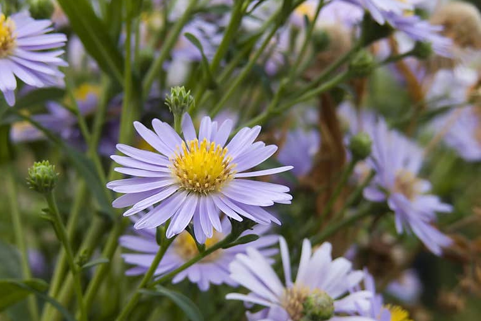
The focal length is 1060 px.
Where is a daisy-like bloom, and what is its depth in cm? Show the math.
Position in the image: (196, 178)
Endpoints: (108, 183), (289, 169)
Size in the image = √((289 − 108)² + (183 − 169)²) = 182 px
True size ≈ 3.3 cm
Distance from the camera = focal length × true size / size in the image = 1060 × 3.3 / 182 = 19.2 cm
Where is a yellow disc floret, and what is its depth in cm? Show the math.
Position in the image: (202, 166)
Endpoints: (171, 164), (233, 169)
Size in the image = √((233 − 171)² + (169 − 164)²) = 62 px
True size ≈ 1.2 cm
Distance from the camera = focal length × true size / size in the image = 1060 × 1.2 / 62 = 20.5 cm
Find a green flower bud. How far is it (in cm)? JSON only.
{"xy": [42, 177], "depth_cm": 19.7}
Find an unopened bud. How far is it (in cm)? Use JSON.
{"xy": [318, 306], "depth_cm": 20.6}
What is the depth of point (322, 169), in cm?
26.7
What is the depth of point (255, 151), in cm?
19.5
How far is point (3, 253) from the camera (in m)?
0.26
